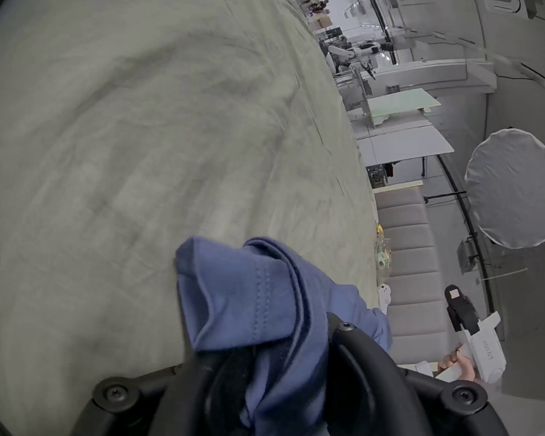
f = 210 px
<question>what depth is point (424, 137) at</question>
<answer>The camera is 2.538 m from point (424, 137).</answer>
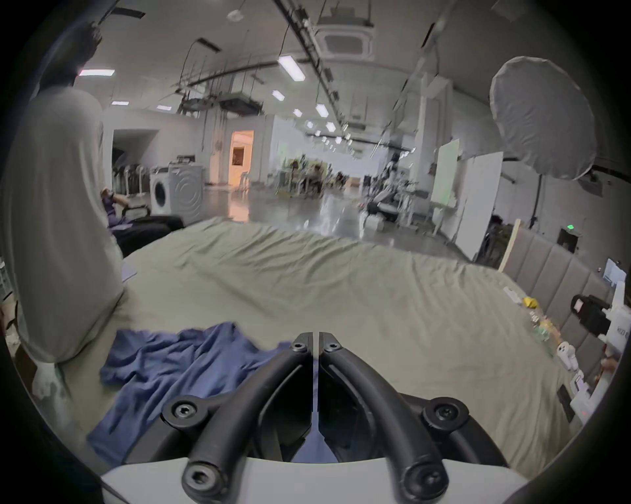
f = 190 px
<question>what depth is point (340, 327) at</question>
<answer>The camera is 0.407 m from point (340, 327).</answer>
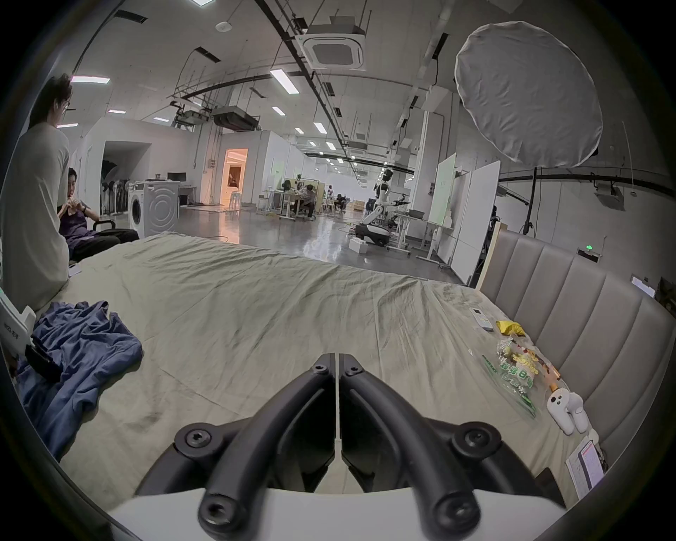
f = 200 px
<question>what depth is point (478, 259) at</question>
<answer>The camera is 2.151 m from point (478, 259).</answer>
